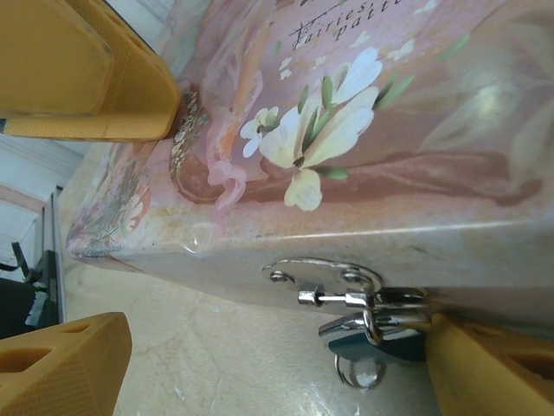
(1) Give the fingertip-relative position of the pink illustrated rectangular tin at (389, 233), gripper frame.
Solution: Right: 0.5 inches, up: 2.0 inches and back: 1.2 inches
